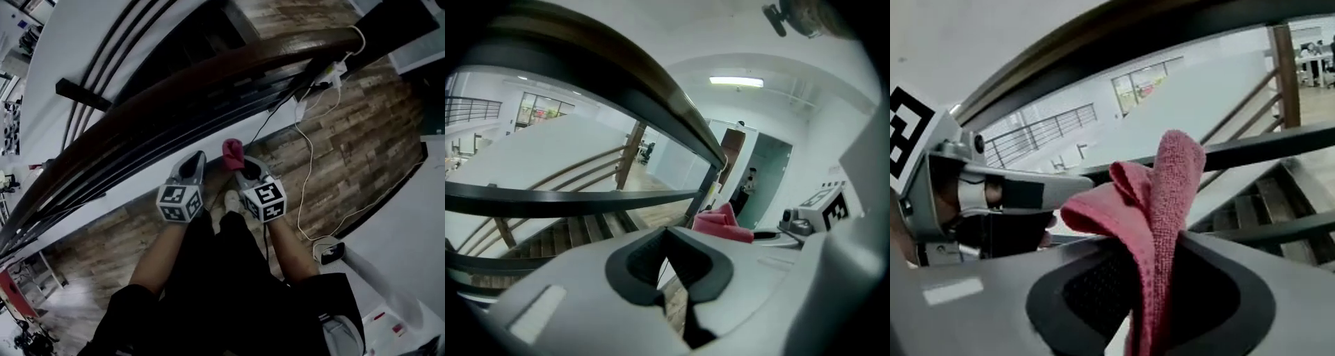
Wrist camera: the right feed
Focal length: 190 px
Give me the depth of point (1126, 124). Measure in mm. approx. 1744 mm
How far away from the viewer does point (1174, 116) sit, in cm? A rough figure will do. approx. 148 cm
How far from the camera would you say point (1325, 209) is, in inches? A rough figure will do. approx. 24 in
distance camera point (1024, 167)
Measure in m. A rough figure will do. approx. 5.11 m
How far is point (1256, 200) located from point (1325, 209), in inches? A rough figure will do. approx. 26 in
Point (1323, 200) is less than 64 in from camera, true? yes
